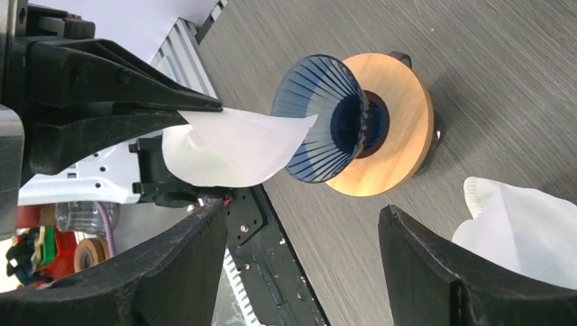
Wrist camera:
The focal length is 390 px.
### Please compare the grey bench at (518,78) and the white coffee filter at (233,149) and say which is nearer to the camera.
Closer: the white coffee filter

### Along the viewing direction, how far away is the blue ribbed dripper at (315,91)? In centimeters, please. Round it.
Maybe 31 cm.

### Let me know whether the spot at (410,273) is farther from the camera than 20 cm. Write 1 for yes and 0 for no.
0

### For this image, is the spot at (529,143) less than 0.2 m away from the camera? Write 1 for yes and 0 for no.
0

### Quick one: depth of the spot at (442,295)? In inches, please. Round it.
That's 3 in.

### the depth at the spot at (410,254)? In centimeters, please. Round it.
Somewhere near 10 cm.

